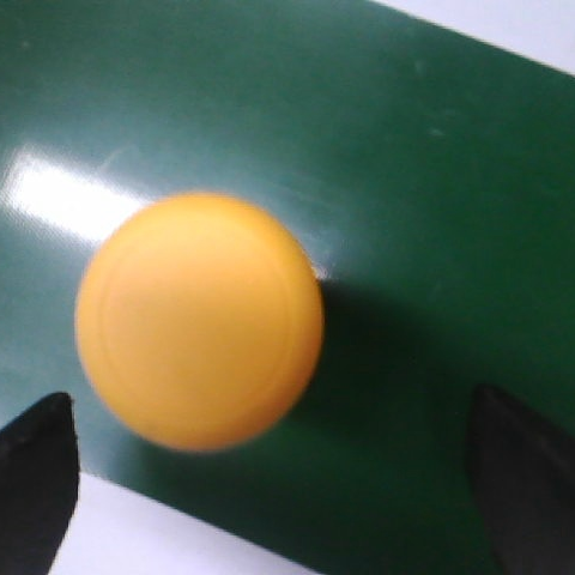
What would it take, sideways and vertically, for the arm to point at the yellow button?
0.5 inches to the left, 1.3 inches up.

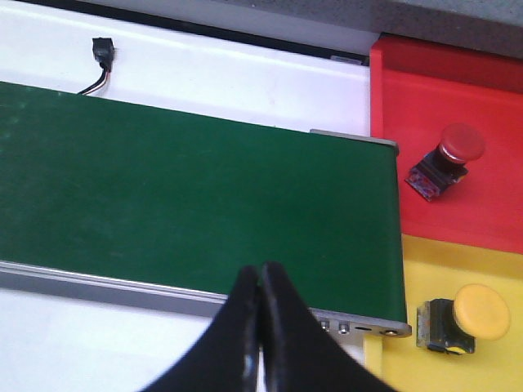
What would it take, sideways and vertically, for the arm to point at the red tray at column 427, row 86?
7.7 inches to the right, 0.5 inches up.

